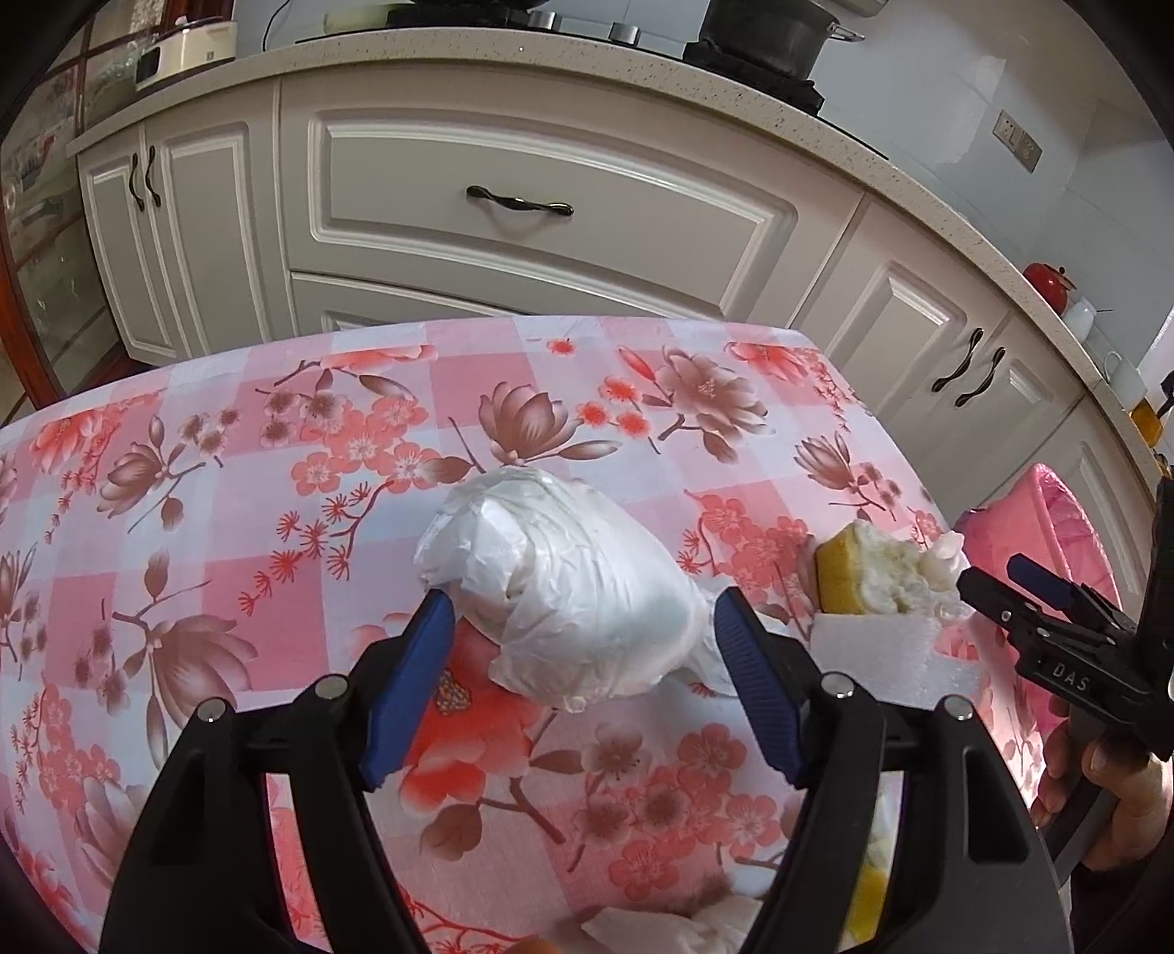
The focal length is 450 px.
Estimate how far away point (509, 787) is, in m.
0.12
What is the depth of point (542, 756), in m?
0.14
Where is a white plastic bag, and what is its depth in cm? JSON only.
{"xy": [593, 610], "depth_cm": 11.2}
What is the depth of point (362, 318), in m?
0.62
